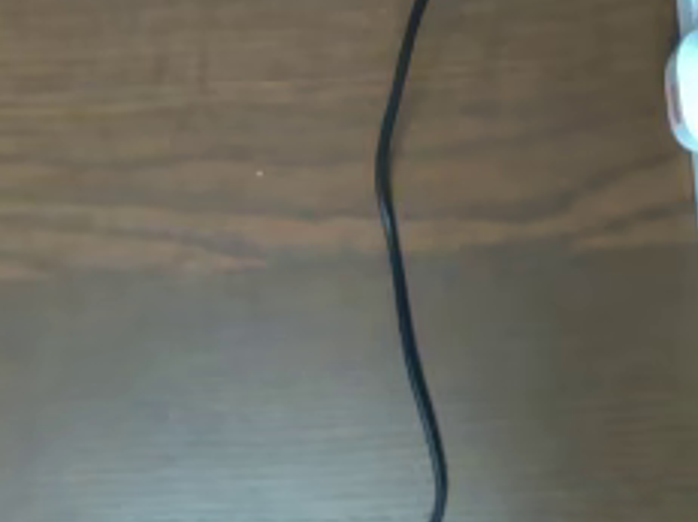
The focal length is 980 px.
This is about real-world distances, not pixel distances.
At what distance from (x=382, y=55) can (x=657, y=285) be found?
0.167m

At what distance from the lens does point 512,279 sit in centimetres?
45.6

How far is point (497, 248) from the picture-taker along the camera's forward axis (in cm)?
45.8

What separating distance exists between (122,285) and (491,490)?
0.650 ft

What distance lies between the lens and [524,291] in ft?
1.495

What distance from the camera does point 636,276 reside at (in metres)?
0.452

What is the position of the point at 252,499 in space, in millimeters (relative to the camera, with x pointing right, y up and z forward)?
(-45, -111, 462)

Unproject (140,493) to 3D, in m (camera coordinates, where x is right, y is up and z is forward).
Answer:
(-0.098, -0.109, 0.467)

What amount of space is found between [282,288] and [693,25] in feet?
0.725

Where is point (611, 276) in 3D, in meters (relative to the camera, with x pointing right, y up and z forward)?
(0.121, -0.007, 0.453)

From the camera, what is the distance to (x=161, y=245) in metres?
0.471

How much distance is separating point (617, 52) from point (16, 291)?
12.15 inches

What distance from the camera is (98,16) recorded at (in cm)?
47.8

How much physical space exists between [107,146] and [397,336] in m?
0.167

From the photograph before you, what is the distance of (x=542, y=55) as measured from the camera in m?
0.460

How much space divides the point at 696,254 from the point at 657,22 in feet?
0.362

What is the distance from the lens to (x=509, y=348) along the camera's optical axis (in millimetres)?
455

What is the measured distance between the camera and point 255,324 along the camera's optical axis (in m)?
0.466
